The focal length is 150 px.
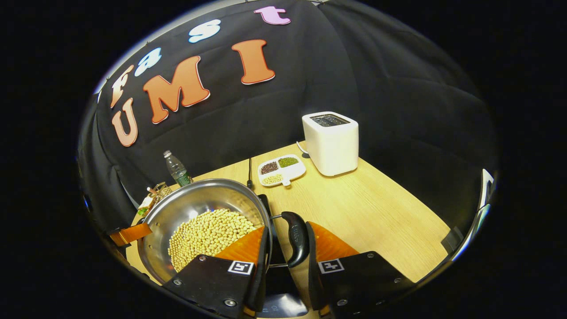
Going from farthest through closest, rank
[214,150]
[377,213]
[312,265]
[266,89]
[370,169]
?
[214,150] → [266,89] → [370,169] → [377,213] → [312,265]

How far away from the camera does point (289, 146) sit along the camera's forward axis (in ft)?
2.162

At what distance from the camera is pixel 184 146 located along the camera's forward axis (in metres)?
0.601

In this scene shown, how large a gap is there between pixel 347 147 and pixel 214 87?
2.037 feet

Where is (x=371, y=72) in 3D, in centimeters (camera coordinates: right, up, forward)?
(46.5, 54.0, 48.8)

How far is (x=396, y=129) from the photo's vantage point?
548 mm

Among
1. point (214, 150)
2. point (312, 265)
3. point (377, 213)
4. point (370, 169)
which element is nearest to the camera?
point (312, 265)

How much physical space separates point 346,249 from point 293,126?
2.271 feet

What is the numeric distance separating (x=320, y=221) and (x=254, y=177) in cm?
30.6

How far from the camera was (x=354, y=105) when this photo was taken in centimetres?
70.2

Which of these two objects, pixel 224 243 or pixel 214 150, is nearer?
pixel 224 243

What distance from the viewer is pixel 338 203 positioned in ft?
1.002

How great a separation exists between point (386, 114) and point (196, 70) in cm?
98.8

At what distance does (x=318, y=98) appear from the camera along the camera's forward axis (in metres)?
0.651

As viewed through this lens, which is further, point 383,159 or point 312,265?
point 383,159

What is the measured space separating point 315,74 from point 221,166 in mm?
746

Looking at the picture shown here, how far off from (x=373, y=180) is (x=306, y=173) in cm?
20.9

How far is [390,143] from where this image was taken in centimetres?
61.6

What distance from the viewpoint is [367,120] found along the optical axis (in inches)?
26.96

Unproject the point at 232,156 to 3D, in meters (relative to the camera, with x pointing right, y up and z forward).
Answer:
(-0.269, 0.037, 0.706)

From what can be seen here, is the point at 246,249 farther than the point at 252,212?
No

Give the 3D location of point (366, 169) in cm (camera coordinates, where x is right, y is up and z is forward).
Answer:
(25.1, -2.1, 37.5)

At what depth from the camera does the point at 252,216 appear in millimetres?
202
